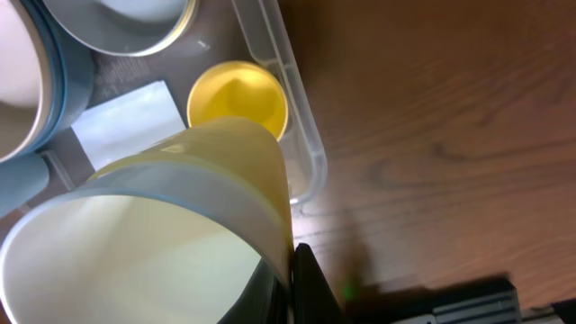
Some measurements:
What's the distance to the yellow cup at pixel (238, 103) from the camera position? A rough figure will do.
0.30 m

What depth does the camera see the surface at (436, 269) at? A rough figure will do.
0.37 m

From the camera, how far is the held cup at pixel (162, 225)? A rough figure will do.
0.13 m

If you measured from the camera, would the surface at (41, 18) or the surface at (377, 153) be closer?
the surface at (41, 18)

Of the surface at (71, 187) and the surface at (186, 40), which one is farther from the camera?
the surface at (71, 187)

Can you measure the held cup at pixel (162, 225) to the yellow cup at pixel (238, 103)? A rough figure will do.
0.19 m

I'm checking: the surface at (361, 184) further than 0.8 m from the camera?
no

